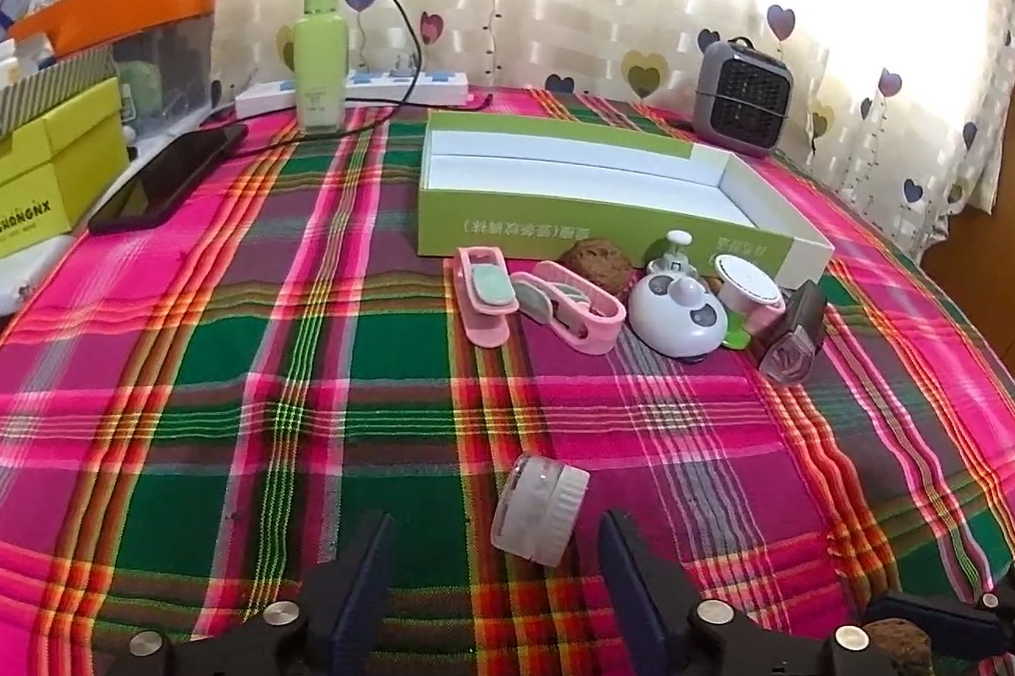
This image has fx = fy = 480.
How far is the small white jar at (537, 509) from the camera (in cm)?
12.0
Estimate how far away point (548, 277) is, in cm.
20.2
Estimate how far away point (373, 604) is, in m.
0.089
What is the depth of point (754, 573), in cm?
12.9
